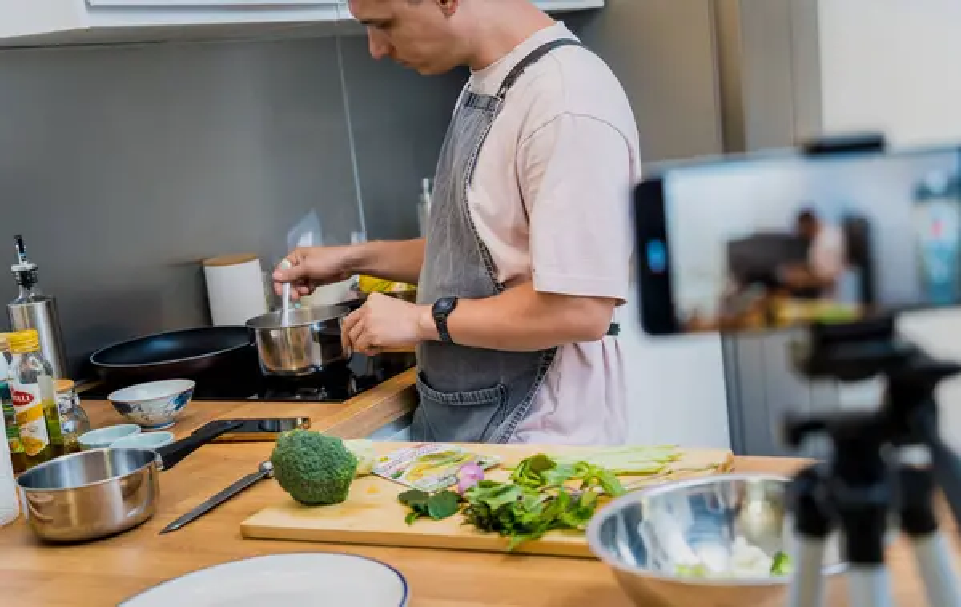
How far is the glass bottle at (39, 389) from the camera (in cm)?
165.0
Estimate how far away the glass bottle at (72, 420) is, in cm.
177.8
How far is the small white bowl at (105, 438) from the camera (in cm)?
178.6
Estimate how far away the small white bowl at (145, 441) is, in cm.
176.8
